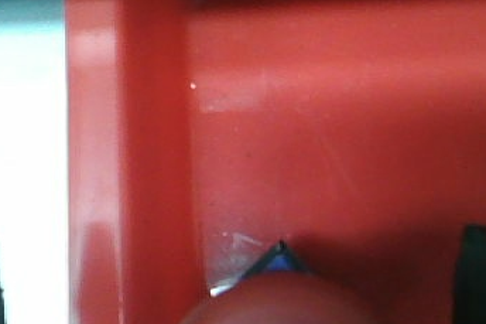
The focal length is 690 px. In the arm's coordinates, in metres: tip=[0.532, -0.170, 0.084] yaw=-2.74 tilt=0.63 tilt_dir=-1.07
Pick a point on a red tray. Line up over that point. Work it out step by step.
Red tray: at (348, 105)
Where the gripper would land: (243, 286)
Gap right in the picture ≈ 0.025 m
Gap up in the picture ≈ 0.045 m
Picture right, in the arm's axes = (cos(yaw), sin(yaw)) = (cos(-2.74), sin(-2.74)) = (-0.920, -0.391)
Picture up, in the arm's axes = (-sin(yaw), cos(yaw)) = (0.391, -0.920)
Move = gap right · picture right + gap up · picture up = 0.025 · (-0.920, -0.391) + 0.045 · (0.391, -0.920) = (-0.005, -0.051) m
Target = tip + move = (0.532, -0.170) + (-0.005, -0.051) = (0.527, -0.221) m
Distance to move = √((-0.005)² + (-0.051)²) = 0.051 m
Already lined up (within 0.02 m)? 0.051 ≥ 0.02, so no
